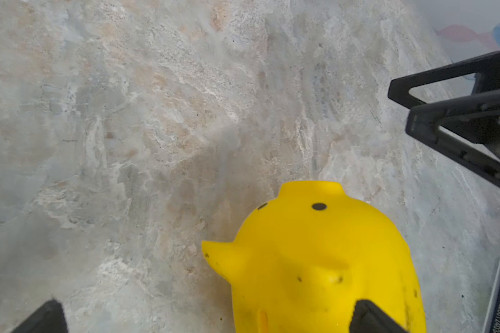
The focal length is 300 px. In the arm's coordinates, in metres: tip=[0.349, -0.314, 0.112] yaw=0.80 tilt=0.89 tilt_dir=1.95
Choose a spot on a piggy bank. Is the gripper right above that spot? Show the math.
Piggy bank: at (316, 253)
Going straight down, the gripper lands at: (136, 282)
Gap right in the picture ~ 0.058 m
Gap up in the picture ~ 0.015 m
Picture right, in the arm's axes = (cos(yaw), sin(yaw)) = (cos(0.80), sin(0.80)) = (0.697, 0.717)
Picture up, in the arm's axes = (-sin(yaw), cos(yaw)) = (-0.717, 0.697)
Move = gap right * picture right + gap up * picture up = 0.058 * (0.697, 0.717) + 0.015 * (-0.717, 0.697) = (0.030, 0.052) m
Target = tip + move = (0.349, -0.314) + (0.030, 0.052) = (0.379, -0.262) m
Distance to move = sqrt(0.030**2 + 0.052**2) = 0.060 m
Lined up (within 0.02 m)? 0.060 >= 0.02, so no
